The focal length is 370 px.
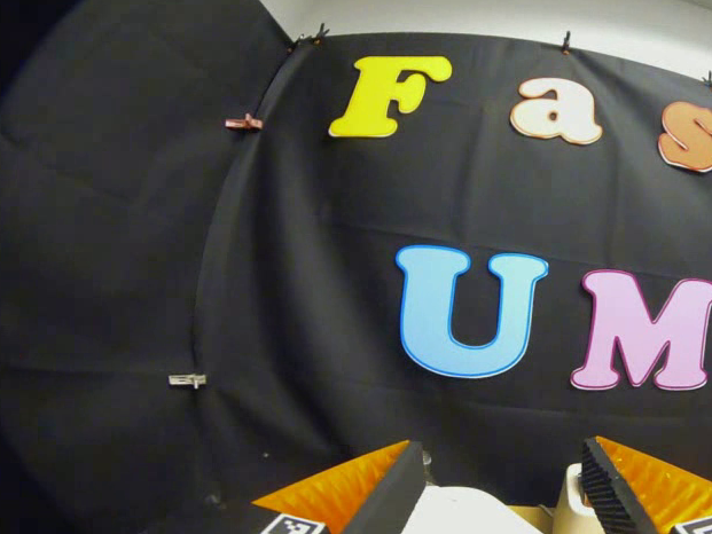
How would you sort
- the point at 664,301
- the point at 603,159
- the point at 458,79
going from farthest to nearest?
the point at 458,79, the point at 603,159, the point at 664,301

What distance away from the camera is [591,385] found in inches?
24.40

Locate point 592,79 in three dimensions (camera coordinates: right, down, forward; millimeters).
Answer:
(601, -632, 756)

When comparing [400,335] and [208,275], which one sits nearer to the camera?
[400,335]

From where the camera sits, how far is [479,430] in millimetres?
694

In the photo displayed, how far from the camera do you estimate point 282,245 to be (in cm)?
88.9

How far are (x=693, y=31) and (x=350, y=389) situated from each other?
1.853 meters

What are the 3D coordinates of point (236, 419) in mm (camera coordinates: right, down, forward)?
(-354, 433, 870)

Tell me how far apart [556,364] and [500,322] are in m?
0.166

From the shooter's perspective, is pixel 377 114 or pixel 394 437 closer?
pixel 394 437

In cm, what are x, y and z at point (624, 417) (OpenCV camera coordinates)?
(54.4, 38.4, 56.9)

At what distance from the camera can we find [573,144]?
2.459ft

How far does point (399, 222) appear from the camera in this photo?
2.712 ft

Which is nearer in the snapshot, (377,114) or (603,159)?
(603,159)

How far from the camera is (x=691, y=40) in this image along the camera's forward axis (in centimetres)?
68.5

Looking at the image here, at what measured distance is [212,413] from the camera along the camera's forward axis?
0.863m

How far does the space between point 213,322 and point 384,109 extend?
746 mm

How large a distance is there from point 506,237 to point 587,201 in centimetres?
22.8

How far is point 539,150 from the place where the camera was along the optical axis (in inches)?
30.32

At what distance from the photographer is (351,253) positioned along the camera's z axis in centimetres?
84.6

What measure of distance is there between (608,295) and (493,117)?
57.2 centimetres

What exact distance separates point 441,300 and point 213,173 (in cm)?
69.4

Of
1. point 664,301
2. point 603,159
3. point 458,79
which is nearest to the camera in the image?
point 664,301
